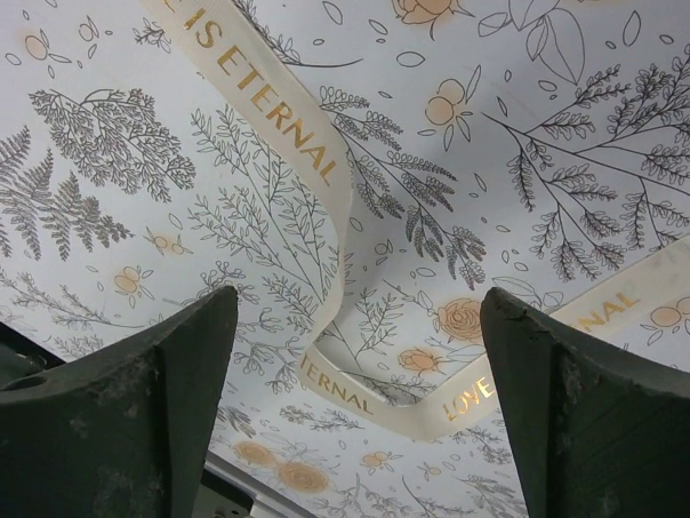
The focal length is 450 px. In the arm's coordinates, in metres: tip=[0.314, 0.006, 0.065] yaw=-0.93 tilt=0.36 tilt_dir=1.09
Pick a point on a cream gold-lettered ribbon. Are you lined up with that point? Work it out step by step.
Cream gold-lettered ribbon: at (186, 0)
Where the gripper would land: (377, 218)
Gap right in the picture: about -0.070 m
Gap up in the picture: about 0.083 m
Picture right, in the arm's axes = (cos(yaw), sin(yaw)) = (cos(-0.93), sin(-0.93)) = (0.598, -0.802)
Picture up, in the arm's axes = (-sin(yaw), cos(yaw)) = (0.802, 0.598)
Move = gap right * picture right + gap up * picture up = -0.070 * (0.598, -0.802) + 0.083 * (0.802, 0.598) = (0.025, 0.106) m
Goal = tip + move = (0.314, 0.006) + (0.025, 0.106) = (0.339, 0.112) m
Length of the move = sqrt(0.025^2 + 0.106^2) = 0.109 m
Lined up (within 0.02 m)? 0.109 >= 0.02, so no
